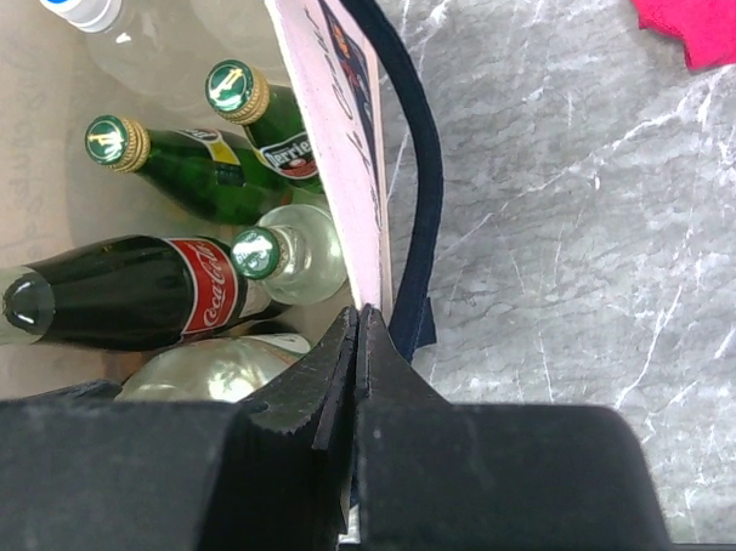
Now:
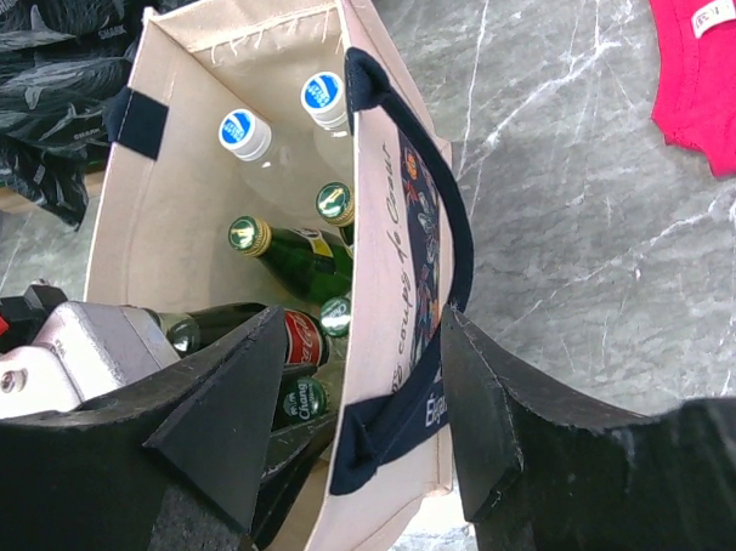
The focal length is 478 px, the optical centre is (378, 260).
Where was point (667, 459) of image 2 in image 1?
on the gripper
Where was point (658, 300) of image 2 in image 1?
[617, 212]
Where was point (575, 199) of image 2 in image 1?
[532, 94]
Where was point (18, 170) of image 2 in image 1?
out of view
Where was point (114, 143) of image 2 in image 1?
out of view
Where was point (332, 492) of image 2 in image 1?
moved
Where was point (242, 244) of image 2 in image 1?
[107, 156]
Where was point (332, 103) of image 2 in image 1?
out of view
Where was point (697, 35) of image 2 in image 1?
out of view
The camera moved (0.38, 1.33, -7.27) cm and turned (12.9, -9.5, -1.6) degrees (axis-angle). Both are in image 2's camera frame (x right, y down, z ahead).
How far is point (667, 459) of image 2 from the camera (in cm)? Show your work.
Same point in image 1: it moves with the camera, so can't triangulate
Estimated depth ≈ 3.6 cm
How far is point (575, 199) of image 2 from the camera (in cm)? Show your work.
Same point in image 1: (532, 94)
Lens distortion: small
Corrected for the turn = (532, 94) rotated by (-12.9, 9.5, 1.6) degrees = (618, 206)
Parallax in x = 618 - 575 = 43 px
Pixels from centre = 618 - 378 = 240 px
Depth = (focal length · move right - pixels from centre · move ahead) / parallax = (478 · 0.38 - 240 · (-7.27)) / 43 = (181.64 - (-1744.8)) / 43 = 1926.44 / 43 = 44.8 cm
